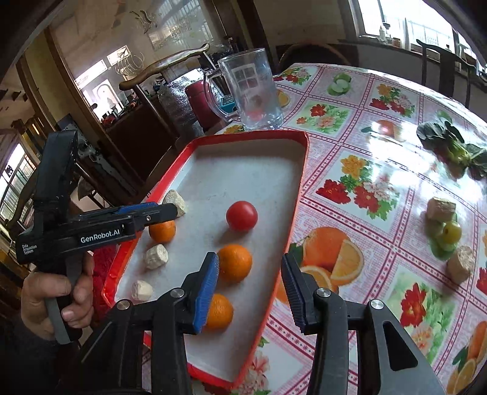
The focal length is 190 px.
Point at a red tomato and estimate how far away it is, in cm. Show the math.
Location: (241, 216)
Endpoints: (230, 228), (253, 205)
Apparent size = sqrt((253 - 230)^2 + (228 - 205)^2) = 33 px
Actual size ≈ 3.3 cm
Depth = focal length * actual size / apparent size = 190 * 3.3 / 33 = 19.0 cm
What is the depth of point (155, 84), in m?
0.963
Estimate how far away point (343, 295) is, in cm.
13.6
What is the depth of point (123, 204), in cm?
109.4
